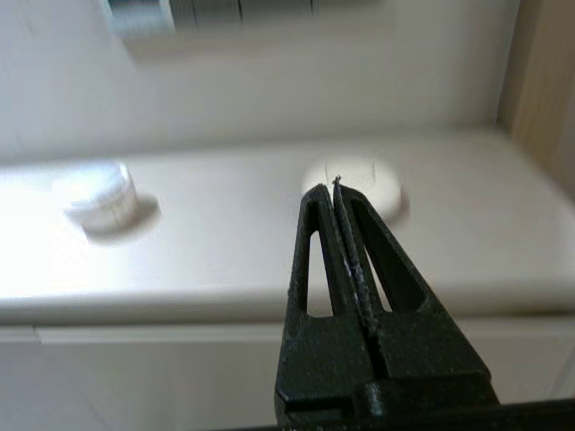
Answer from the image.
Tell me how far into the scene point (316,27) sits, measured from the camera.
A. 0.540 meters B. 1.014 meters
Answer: A
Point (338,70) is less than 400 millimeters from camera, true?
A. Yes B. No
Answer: B
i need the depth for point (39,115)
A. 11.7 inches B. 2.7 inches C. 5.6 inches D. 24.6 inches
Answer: D
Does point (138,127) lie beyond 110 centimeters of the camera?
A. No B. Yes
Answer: A
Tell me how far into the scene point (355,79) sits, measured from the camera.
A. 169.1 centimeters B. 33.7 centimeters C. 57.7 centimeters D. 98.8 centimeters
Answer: C
